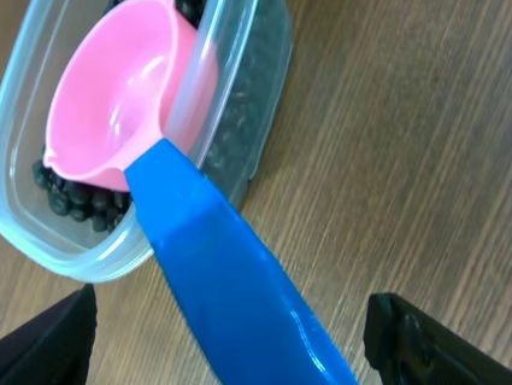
Prompt: I need the offset from my fingertips to the scoop handle seen at 216,251 along my own left/right, up/down and forward/back axes. I need it in mm.
Response: 4 millimeters left, 19 millimeters up, 3 millimeters back

Prompt: Does the tub seen at 5,211 lie left or right of the jaws?
(a) right (b) left
Response: (b)

Prompt: How far does the tub seen at 5,211 lie from the point of view of this shot?
(a) 73 millimeters (b) 49 millimeters (c) 161 millimeters (d) 108 millimeters
Response: (c)

